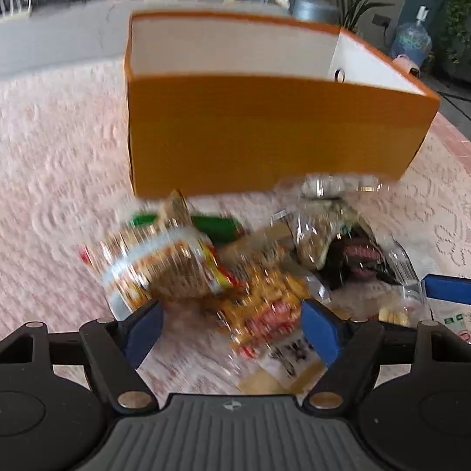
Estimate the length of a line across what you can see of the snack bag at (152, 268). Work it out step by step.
Actual size ≈ 7.3 cm
Endpoints: (106, 296), (207, 237)
Size in pixels = √((207 − 106)² + (296 − 237)²) = 117 px
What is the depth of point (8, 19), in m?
1.048
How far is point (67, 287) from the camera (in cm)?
20.9
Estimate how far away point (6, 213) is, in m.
0.240
